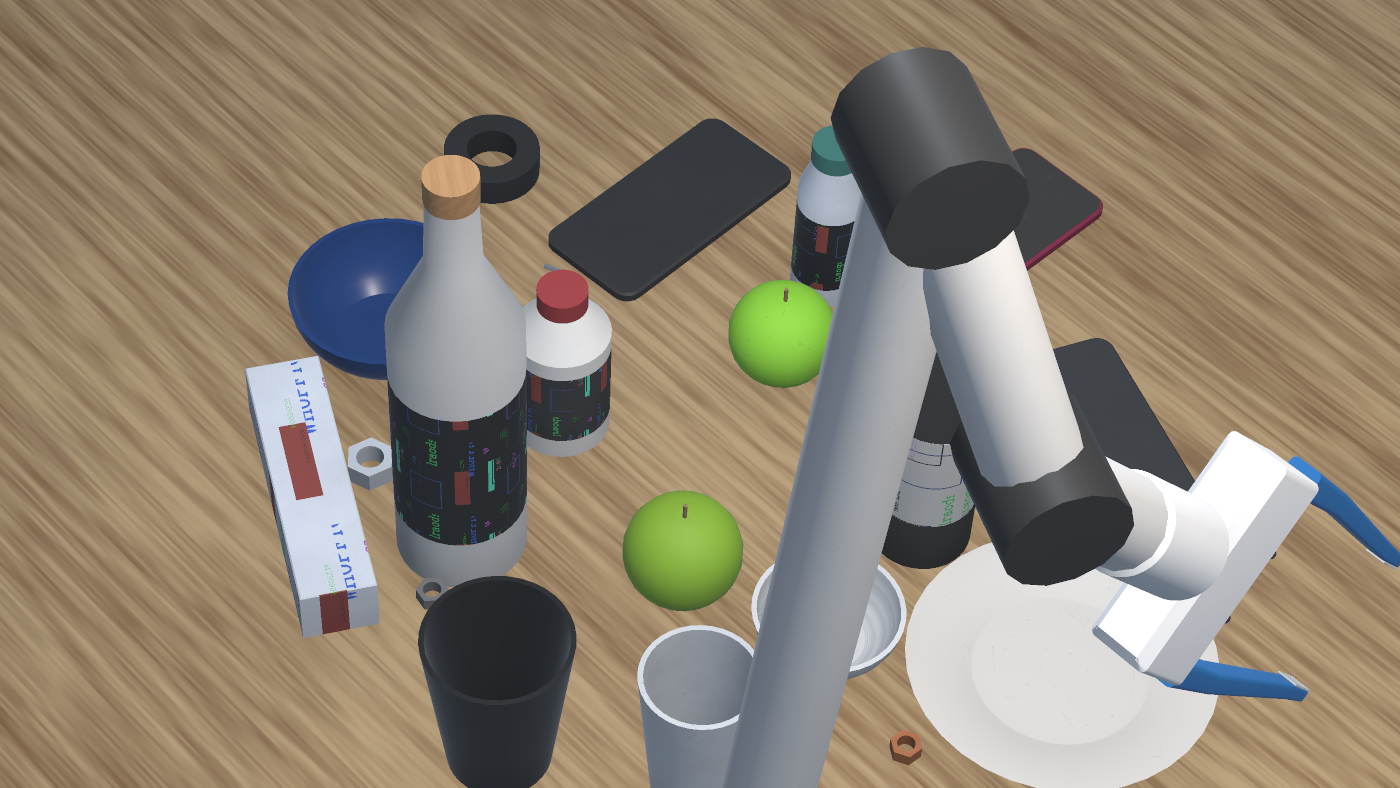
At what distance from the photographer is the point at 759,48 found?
213.4 cm

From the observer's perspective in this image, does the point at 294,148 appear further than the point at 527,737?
Yes

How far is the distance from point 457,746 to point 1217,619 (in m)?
0.503

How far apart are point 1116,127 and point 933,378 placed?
419 millimetres

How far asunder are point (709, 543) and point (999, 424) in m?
0.605

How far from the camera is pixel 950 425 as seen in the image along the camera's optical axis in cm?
176.0

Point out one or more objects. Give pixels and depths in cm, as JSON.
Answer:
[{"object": "nut", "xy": [370, 453], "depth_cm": 189.1}]

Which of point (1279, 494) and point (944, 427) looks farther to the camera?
point (944, 427)

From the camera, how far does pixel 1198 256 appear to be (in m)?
2.028

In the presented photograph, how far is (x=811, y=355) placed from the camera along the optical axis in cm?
190.8

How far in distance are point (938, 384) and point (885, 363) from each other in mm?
553

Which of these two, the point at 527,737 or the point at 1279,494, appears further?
the point at 527,737

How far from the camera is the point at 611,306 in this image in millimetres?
1982

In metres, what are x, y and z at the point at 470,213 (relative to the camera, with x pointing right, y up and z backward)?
(-0.117, 0.092, -1.638)

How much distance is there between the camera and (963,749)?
1.763 m

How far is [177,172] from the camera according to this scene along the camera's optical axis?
80.35 inches

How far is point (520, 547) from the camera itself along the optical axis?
6.061 ft

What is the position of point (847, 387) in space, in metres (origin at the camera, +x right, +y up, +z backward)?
(0.056, 0.002, -1.211)
